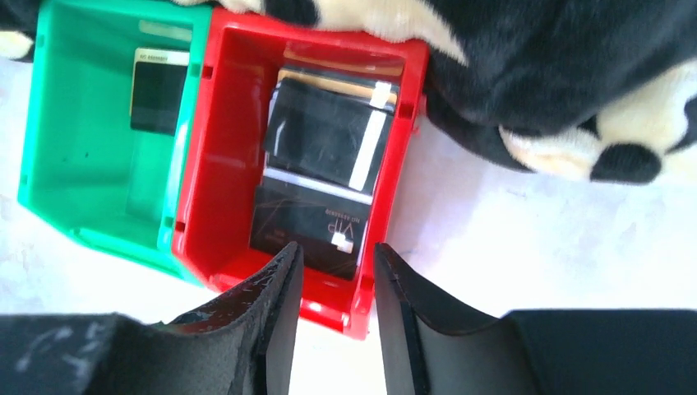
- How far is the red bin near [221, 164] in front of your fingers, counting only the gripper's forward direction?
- Approximately 3.0 inches
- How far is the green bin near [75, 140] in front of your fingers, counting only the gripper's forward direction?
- Approximately 4.4 inches
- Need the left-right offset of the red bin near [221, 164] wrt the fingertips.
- Left 2.9 inches
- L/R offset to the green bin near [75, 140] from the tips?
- Left 7.5 inches
